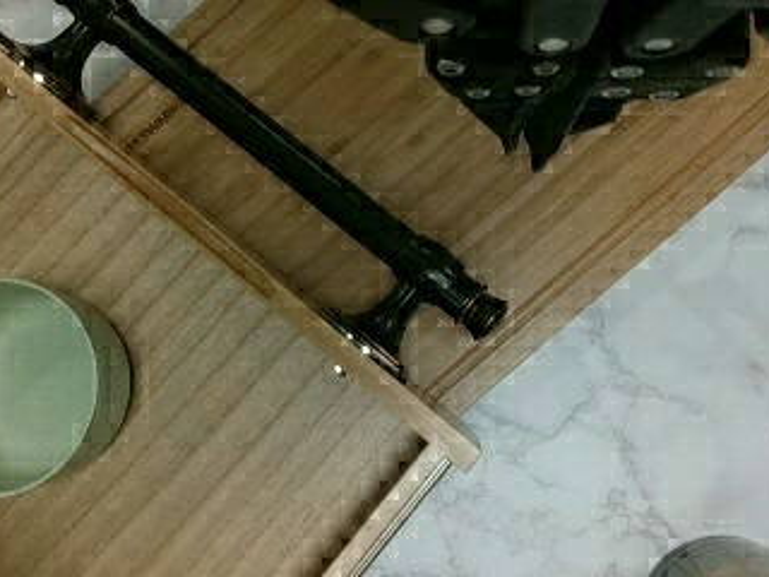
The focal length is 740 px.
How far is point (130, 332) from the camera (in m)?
0.428
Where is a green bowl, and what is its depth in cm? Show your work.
Position in the image: (1, 388)
Endpoints: (13, 280), (13, 494)
Span in the image = 494 - 280 = 214 px
Actual span ~ 11.2 cm
Distance from the camera = focal length * actual span / span in the image = 740 * 11.2 / 214 = 38.7 cm
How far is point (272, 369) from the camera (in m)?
0.420
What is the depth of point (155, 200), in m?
0.361
